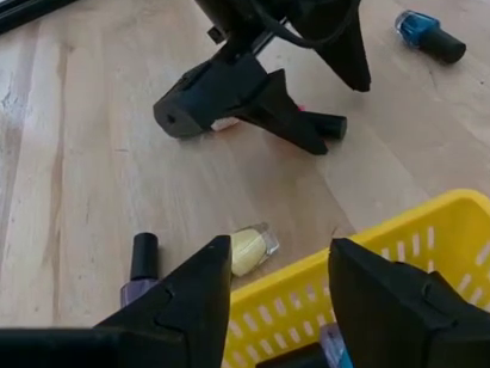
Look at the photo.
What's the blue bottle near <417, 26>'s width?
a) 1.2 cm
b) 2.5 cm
b
